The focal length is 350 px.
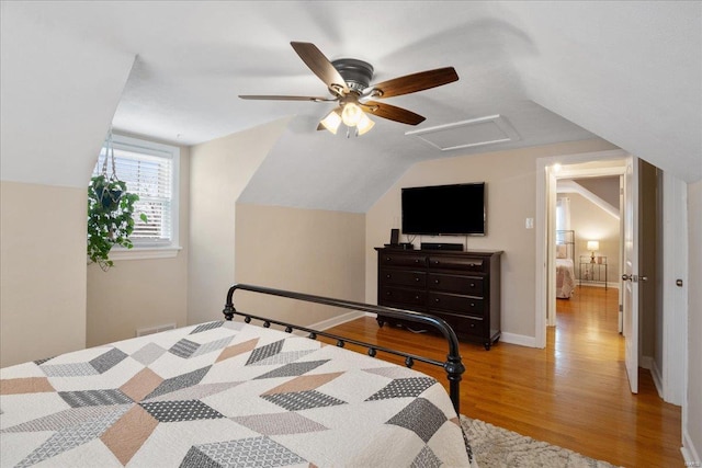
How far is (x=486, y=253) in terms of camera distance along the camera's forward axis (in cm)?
373

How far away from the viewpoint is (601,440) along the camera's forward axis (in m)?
2.08

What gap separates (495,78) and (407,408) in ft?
6.99

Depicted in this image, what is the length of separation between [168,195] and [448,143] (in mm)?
3132

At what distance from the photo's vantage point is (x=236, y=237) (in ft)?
11.4

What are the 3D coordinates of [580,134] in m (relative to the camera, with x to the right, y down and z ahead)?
(2.25, -0.98, 3.38)

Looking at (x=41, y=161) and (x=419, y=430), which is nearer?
(x=419, y=430)

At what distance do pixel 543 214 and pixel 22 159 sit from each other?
4.50 meters

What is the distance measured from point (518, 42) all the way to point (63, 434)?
236cm

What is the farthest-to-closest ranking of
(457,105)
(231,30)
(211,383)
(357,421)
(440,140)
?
(440,140) > (457,105) > (231,30) > (211,383) > (357,421)

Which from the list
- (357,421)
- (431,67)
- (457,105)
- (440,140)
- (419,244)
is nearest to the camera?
(357,421)

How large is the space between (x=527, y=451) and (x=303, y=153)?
2.94 m

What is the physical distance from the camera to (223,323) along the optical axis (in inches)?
81.0

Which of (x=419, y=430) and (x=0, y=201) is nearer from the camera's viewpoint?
(x=419, y=430)

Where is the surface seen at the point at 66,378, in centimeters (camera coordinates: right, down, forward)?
(-108, 55, 132)

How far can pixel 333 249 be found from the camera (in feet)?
15.2

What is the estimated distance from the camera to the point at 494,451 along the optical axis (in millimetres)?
1946

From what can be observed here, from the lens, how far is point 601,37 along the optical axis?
4.05 ft

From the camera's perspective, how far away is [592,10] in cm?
113

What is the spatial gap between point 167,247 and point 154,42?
2.39 metres

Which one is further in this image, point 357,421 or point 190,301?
point 190,301

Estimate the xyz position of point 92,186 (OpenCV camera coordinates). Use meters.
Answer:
(-2.10, -0.38, 2.81)

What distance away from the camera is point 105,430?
3.17 ft
